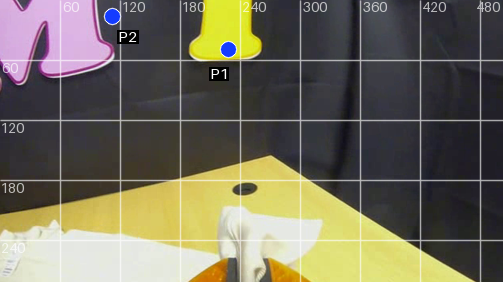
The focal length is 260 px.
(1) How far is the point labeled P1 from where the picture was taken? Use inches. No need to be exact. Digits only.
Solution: 21
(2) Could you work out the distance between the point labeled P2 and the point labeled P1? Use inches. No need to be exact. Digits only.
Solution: 10
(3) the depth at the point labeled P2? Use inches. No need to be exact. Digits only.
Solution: 15
